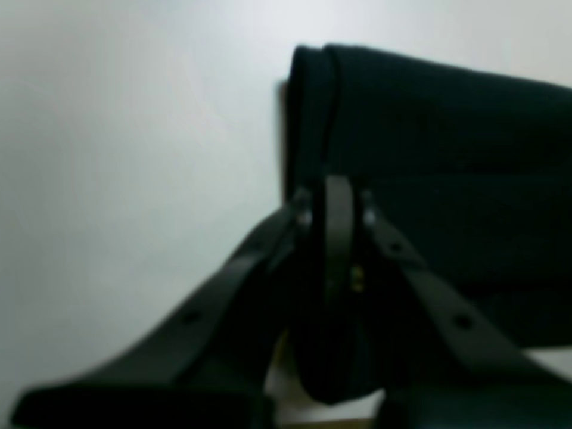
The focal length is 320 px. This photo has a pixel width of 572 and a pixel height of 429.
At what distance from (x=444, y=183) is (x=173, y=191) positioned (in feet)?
0.37

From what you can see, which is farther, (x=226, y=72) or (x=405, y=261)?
(x=226, y=72)

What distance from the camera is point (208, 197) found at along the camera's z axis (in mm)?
127

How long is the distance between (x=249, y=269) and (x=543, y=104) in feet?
0.56

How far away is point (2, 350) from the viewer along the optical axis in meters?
0.12

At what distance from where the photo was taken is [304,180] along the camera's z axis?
5.13 inches

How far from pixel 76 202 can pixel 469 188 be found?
156 mm

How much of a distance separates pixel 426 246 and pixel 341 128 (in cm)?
6.5

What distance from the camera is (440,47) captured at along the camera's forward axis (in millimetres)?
144

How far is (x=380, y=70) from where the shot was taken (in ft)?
0.43

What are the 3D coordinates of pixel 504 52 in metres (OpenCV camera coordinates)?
(0.110, -0.082, 0.151)

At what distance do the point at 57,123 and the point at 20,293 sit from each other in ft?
0.19

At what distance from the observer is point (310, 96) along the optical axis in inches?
5.02

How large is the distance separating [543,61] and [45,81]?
8.71 inches

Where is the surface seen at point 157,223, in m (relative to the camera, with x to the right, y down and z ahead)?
(-0.046, 0.003, 0.124)

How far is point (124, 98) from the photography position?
4.72 inches

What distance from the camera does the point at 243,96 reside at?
0.13 m

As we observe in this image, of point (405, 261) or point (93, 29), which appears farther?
point (93, 29)

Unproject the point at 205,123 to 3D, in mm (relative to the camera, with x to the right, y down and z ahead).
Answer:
(-29, -34, 125)

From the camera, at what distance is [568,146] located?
0.15 metres

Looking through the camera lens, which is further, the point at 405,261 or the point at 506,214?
the point at 506,214
